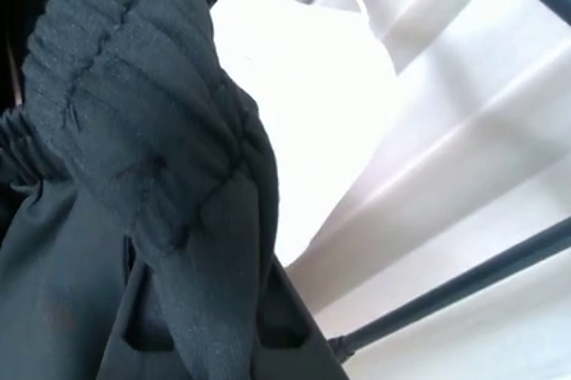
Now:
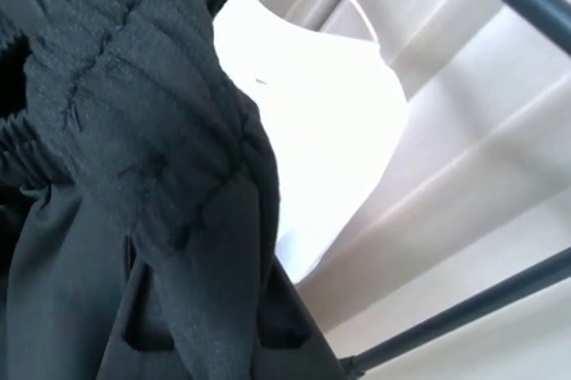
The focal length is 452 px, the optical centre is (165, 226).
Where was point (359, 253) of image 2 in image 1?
[350, 231]
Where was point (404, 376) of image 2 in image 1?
[396, 353]
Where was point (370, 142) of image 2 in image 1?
[361, 117]
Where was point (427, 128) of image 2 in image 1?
[418, 102]
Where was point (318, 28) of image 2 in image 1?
[310, 0]
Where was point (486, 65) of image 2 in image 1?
[479, 36]
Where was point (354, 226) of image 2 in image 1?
[347, 204]
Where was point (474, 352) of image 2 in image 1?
[465, 328]
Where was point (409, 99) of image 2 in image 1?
[399, 72]
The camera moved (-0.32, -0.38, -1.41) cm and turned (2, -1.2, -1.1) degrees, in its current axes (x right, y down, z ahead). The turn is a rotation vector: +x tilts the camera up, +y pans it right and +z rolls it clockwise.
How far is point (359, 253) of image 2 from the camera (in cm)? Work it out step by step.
In image 1: (350, 231)
Lens distortion: small
With the camera's turn undone = (350, 231) rotated by (-2, 1.2, 1.1) degrees = (361, 251)
Shift in x = 361 - 359 = 2 px, too small to triangulate
Estimated depth ≈ 79.4 cm
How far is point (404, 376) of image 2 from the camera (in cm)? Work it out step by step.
In image 1: (396, 353)
Lens distortion: small
With the camera's turn undone = (396, 353) rotated by (-2, 1.2, 1.1) degrees = (408, 376)
Shift in x = 408 - 404 = 4 px, too small to triangulate
Estimated depth ≈ 81.2 cm
